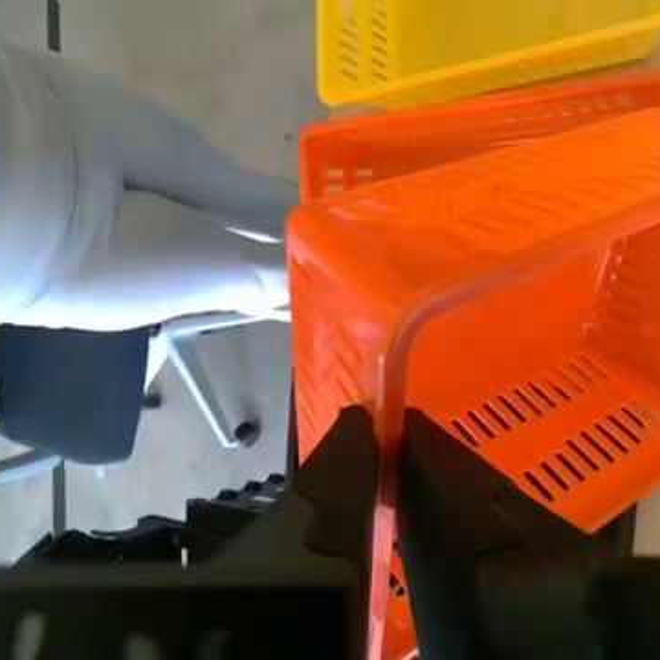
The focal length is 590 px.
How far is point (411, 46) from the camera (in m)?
0.325
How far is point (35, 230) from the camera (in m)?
0.555
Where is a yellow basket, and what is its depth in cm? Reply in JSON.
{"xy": [407, 52], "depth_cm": 32.6}
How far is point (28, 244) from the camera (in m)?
0.557
